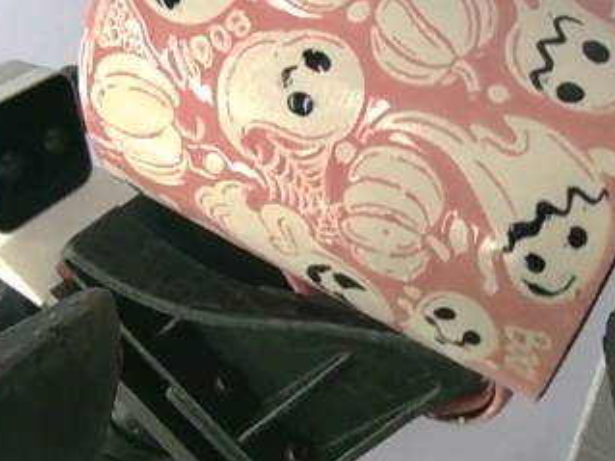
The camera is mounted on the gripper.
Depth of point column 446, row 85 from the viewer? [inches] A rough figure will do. 6 in.
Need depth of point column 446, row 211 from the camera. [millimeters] Somewhere near 146 mm.
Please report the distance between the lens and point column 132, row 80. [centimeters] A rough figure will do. 17 cm, roughly.
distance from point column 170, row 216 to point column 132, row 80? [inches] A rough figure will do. That's roughly 4 in.
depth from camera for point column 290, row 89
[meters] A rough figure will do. Looks like 0.15 m.
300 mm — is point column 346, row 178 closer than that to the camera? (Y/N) Y
